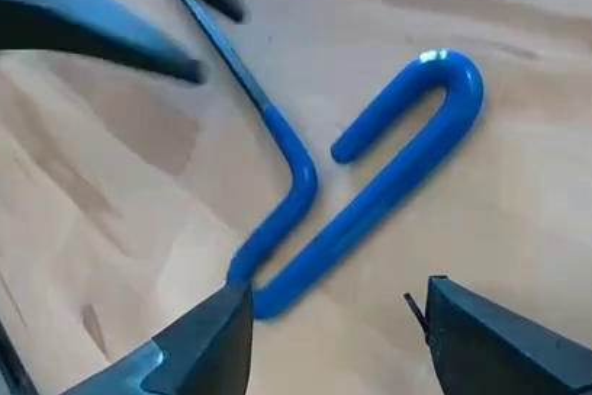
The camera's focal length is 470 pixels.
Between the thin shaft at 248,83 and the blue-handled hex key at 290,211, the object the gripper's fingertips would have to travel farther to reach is the thin shaft.
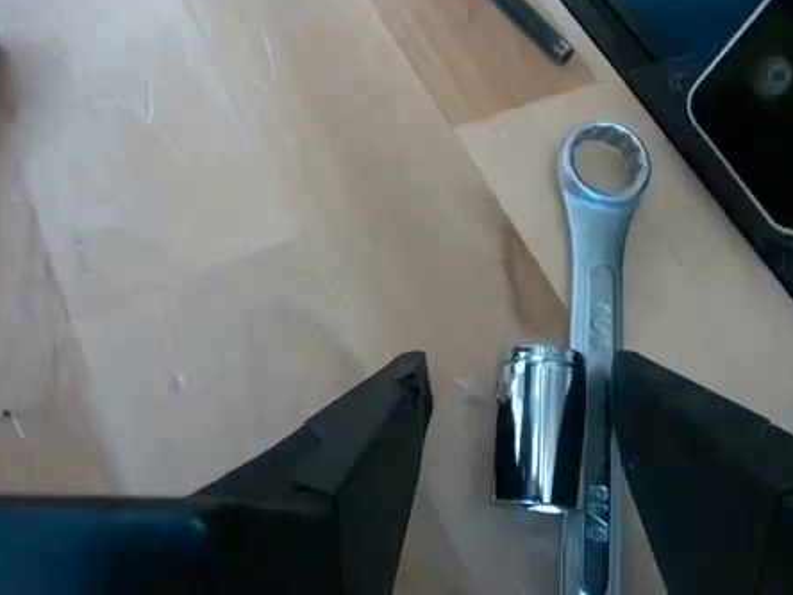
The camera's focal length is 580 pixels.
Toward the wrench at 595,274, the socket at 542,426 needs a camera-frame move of 0.6in right, 1.0in up and 1.1in forward.
